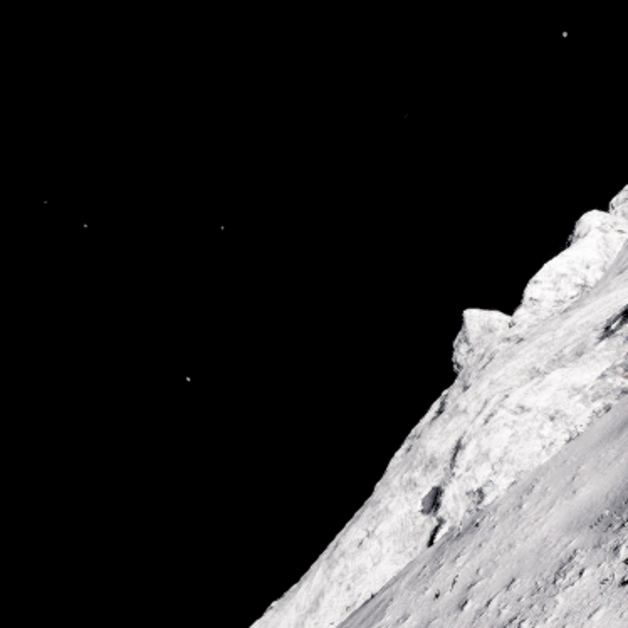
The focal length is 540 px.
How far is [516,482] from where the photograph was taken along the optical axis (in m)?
5.58

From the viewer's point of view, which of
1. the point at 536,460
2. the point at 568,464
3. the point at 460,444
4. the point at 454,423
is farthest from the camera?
the point at 454,423

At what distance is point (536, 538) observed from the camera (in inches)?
153

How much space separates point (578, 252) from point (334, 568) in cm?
1426

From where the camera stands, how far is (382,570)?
21.7 ft

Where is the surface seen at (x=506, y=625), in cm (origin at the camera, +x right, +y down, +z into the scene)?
(123, 198, 307)

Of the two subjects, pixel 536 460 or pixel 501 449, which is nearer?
pixel 536 460

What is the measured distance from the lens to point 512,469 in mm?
5731

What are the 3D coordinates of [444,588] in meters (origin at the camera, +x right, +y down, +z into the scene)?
(1.19, 2.51, 4.48)

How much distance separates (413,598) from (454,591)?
0.80 m

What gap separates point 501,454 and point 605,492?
2.37 m

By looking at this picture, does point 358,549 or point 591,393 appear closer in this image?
point 591,393

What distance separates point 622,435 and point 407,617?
8.30 feet

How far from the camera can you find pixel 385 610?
525 centimetres

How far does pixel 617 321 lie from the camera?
6.83 m

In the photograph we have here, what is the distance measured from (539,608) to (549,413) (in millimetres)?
3306

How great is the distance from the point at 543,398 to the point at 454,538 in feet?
6.45

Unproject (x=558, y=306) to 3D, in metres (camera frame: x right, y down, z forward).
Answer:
(6.63, -0.11, 14.38)

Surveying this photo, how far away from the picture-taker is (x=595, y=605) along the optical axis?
8.38 feet

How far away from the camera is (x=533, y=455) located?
5.64 m

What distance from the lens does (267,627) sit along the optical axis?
343 inches

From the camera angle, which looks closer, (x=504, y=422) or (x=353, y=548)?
(x=504, y=422)

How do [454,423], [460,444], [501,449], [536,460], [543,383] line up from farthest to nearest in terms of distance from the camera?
1. [454,423]
2. [460,444]
3. [543,383]
4. [501,449]
5. [536,460]
